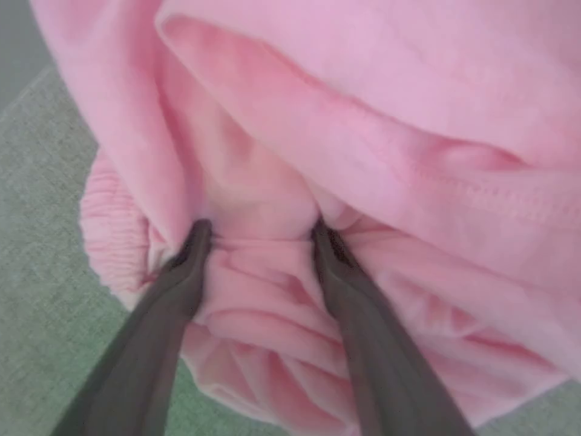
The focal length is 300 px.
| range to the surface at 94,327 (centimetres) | 10 |
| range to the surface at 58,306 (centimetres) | 10 |
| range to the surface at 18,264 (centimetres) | 10 |
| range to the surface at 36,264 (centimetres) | 10 |
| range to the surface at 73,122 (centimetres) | 10 |
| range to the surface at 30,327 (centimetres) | 10 |
